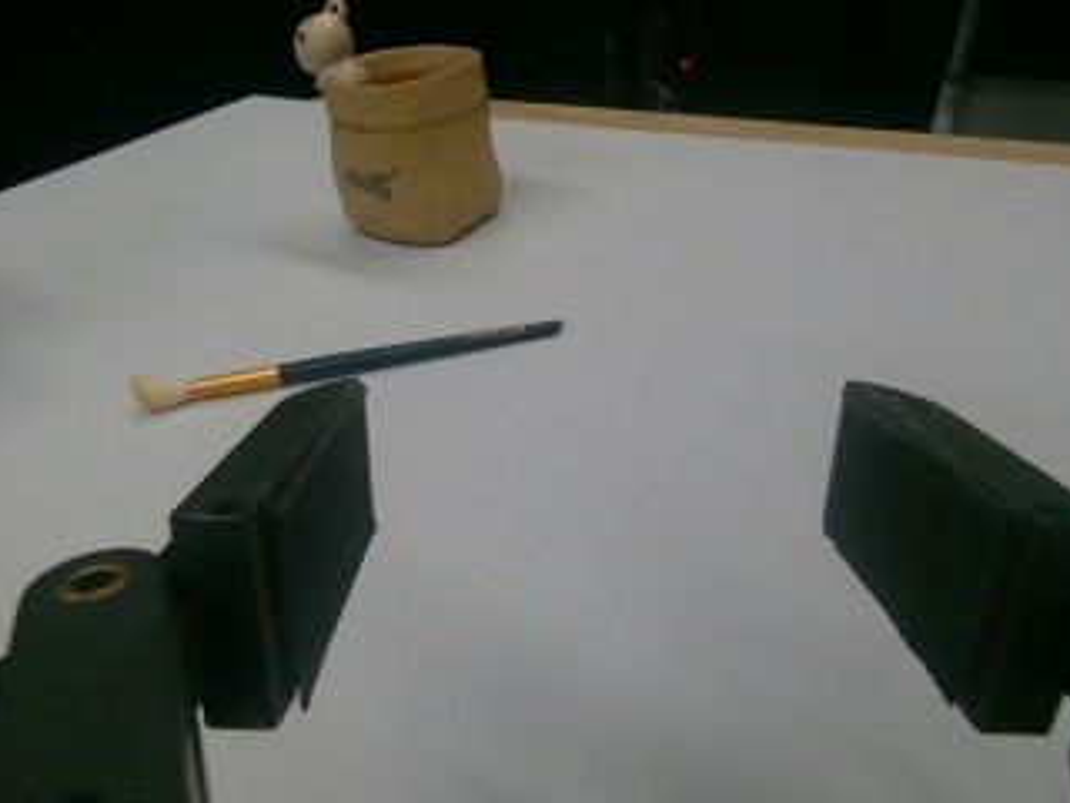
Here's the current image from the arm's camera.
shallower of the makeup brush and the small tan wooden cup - The makeup brush.
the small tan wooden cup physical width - 76 mm.
